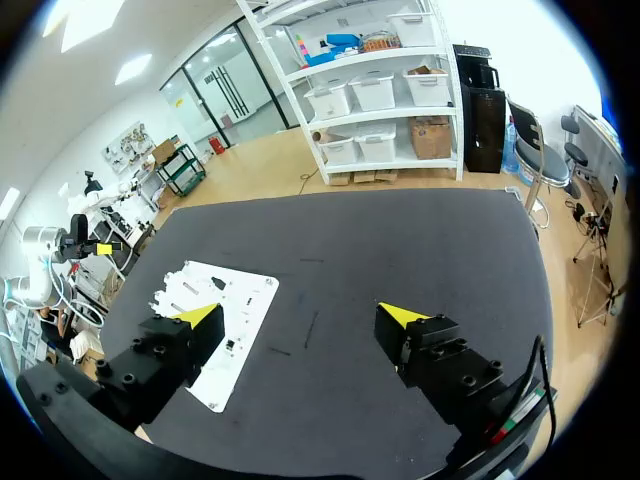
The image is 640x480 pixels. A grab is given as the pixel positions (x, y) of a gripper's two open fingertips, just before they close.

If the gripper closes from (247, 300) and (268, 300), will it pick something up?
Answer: Yes

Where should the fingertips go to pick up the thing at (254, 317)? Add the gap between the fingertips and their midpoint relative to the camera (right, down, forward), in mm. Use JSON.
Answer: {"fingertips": [[243, 311], [264, 311]], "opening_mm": 40, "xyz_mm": [-89, 127, 320]}

